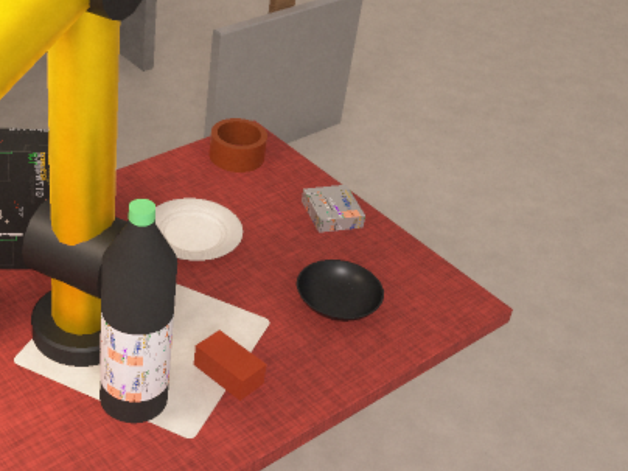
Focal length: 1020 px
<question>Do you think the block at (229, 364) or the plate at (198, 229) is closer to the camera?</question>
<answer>block</answer>
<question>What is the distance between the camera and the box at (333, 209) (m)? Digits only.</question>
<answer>1.66</answer>
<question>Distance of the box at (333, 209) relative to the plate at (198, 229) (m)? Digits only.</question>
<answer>0.22</answer>
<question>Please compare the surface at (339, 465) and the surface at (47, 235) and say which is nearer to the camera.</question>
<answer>surface at (47, 235)</answer>
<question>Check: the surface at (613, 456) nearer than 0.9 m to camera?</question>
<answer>Nope.</answer>
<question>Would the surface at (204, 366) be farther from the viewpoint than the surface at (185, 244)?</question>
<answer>Nope.</answer>
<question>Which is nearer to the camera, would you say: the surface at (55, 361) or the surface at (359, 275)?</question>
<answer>surface at (55, 361)</answer>
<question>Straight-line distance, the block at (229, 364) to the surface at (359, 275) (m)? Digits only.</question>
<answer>0.29</answer>
